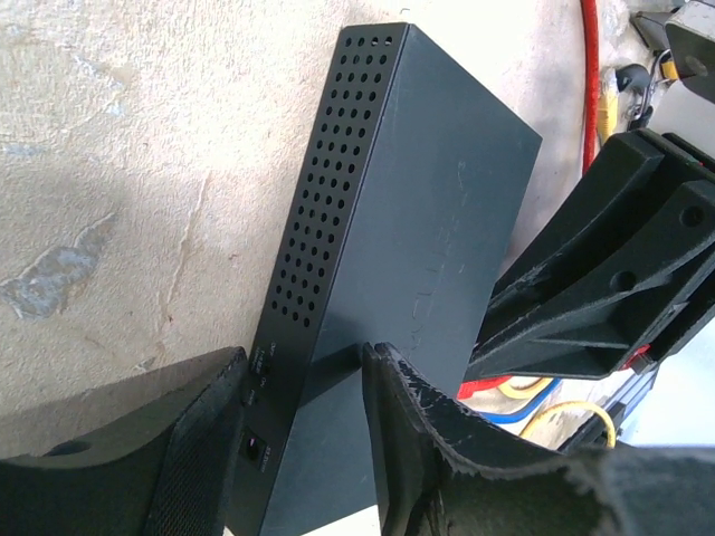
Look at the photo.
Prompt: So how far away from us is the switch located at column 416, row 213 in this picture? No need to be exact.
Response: 15 centimetres.

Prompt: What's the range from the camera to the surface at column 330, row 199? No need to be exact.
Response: 14 centimetres.

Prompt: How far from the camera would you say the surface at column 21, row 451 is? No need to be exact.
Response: 11 centimetres.

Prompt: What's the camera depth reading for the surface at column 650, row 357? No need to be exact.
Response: 23 centimetres.

